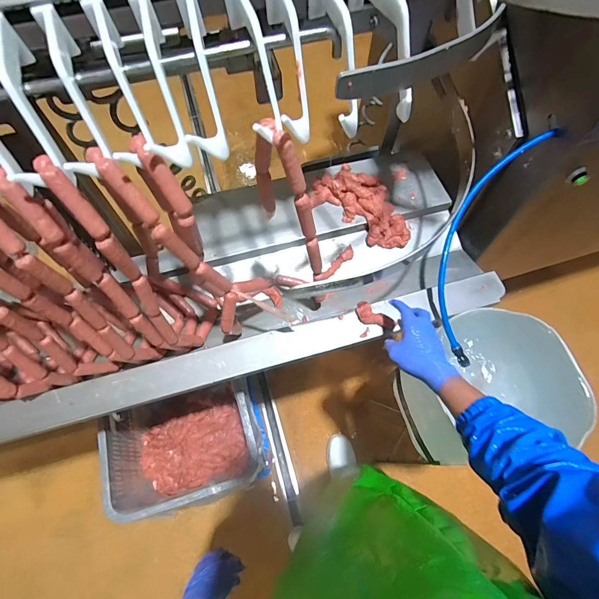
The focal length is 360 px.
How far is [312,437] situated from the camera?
1.389 metres

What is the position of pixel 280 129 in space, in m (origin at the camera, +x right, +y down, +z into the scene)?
(-0.023, -0.203, 0.429)

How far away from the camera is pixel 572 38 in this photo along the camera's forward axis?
1.987 feet

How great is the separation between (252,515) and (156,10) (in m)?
1.455

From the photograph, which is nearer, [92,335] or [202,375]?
[92,335]

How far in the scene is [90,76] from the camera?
397mm

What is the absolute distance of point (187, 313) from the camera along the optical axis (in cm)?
81.4

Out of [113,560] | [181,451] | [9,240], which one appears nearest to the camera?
[9,240]

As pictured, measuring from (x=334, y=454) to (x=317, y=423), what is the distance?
16.6 centimetres

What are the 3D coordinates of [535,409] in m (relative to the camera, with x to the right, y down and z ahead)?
(0.488, 0.227, 0.741)

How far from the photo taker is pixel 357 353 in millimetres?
1437

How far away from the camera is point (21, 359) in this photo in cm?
60.4

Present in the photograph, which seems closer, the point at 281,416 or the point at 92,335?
the point at 92,335

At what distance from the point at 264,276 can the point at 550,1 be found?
636mm

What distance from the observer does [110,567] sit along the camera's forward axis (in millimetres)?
1291

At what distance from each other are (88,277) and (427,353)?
0.518 metres

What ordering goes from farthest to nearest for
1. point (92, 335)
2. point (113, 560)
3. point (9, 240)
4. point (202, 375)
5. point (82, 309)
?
point (113, 560)
point (202, 375)
point (92, 335)
point (82, 309)
point (9, 240)

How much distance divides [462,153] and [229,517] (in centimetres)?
137.2

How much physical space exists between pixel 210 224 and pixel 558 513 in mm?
809

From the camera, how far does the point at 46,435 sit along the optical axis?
132.9 centimetres

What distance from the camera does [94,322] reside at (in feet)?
1.877

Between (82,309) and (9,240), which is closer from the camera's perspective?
(9,240)

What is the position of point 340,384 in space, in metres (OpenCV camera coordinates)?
(0.164, 0.342, 1.439)
